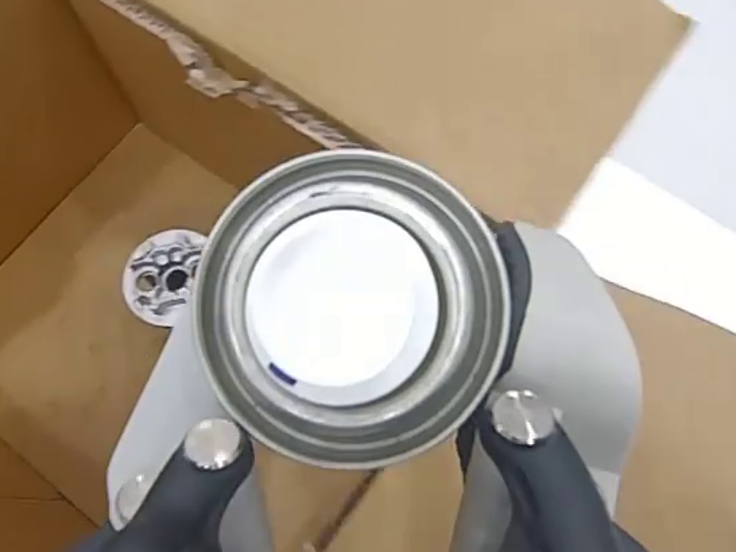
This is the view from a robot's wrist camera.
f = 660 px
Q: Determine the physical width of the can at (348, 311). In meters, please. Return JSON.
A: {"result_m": 0.047}
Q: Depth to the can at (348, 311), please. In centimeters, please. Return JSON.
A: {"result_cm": 9.6}
